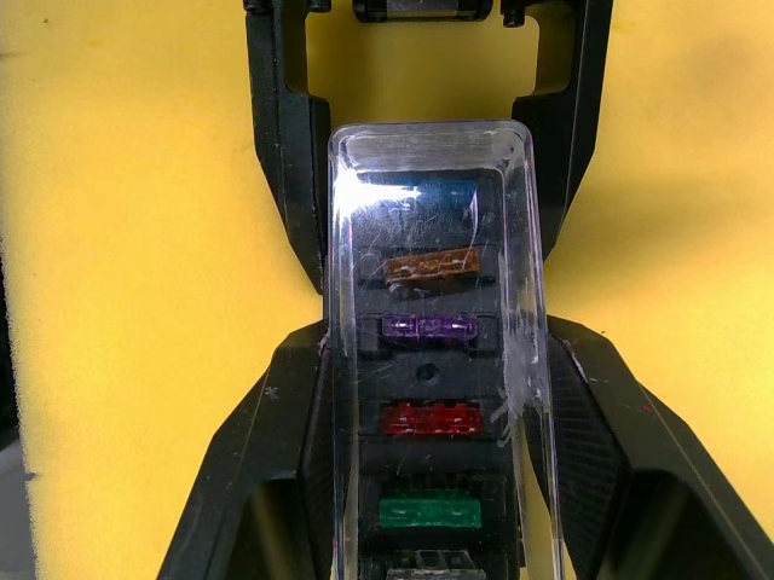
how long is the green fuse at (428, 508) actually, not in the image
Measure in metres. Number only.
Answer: 0.017
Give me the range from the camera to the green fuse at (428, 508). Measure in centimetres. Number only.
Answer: 8.0
